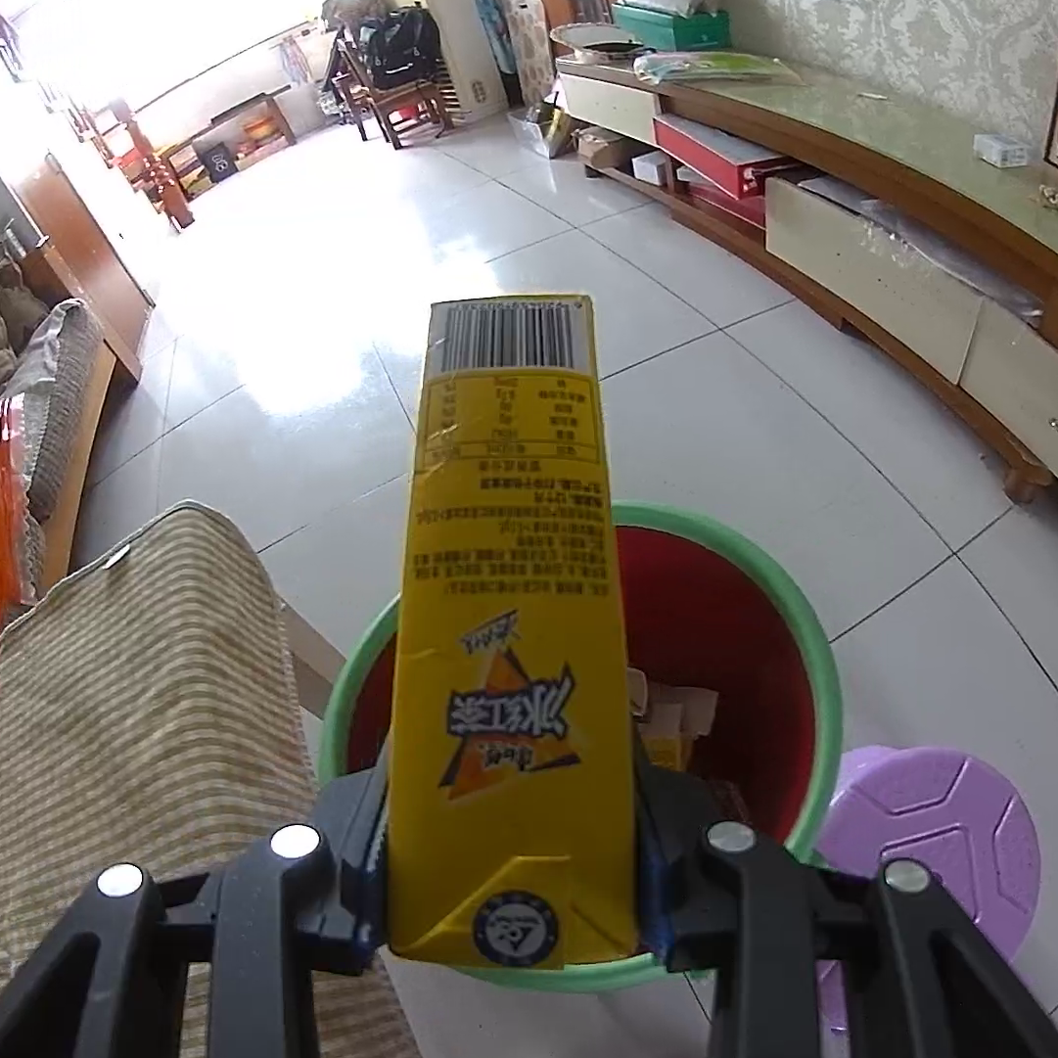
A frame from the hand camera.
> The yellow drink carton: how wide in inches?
1.4
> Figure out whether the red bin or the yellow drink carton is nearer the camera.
yellow drink carton
